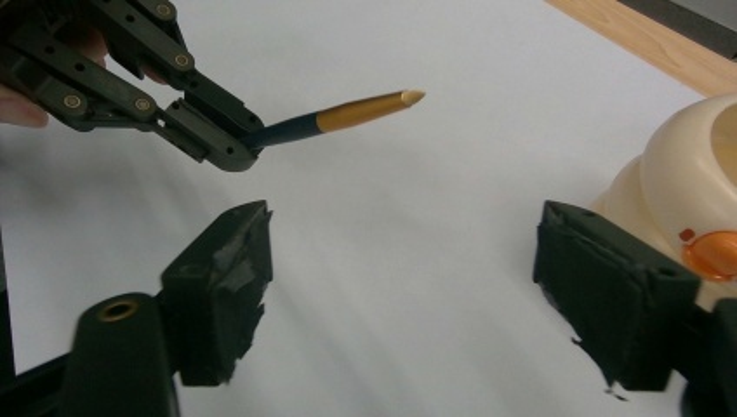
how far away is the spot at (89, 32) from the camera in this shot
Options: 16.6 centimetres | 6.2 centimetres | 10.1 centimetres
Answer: 16.6 centimetres
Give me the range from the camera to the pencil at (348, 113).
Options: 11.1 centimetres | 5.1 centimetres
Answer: 11.1 centimetres
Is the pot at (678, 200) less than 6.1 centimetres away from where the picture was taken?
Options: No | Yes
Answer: No
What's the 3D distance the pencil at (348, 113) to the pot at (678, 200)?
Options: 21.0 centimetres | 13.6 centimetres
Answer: 13.6 centimetres
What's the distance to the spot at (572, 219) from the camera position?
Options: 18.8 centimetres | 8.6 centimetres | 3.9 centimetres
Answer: 8.6 centimetres
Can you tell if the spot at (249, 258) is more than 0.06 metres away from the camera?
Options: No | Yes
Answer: Yes
